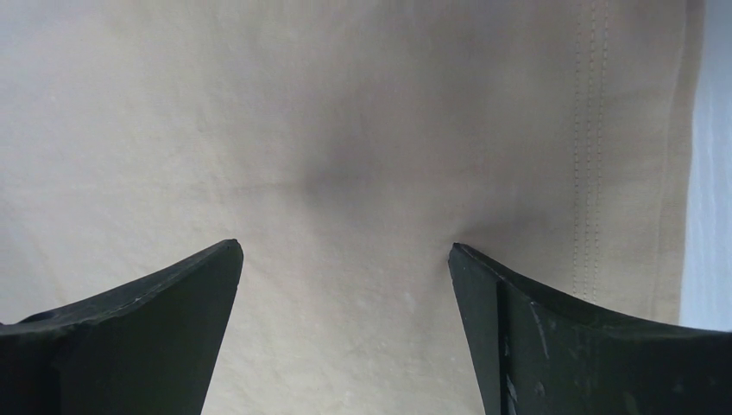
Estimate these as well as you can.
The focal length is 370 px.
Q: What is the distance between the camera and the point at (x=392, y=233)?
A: 158 millimeters
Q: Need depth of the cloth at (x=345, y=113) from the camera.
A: 146 millimeters
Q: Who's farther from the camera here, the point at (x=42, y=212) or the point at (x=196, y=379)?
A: the point at (x=42, y=212)
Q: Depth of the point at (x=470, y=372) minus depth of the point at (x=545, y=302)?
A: 86 millimeters
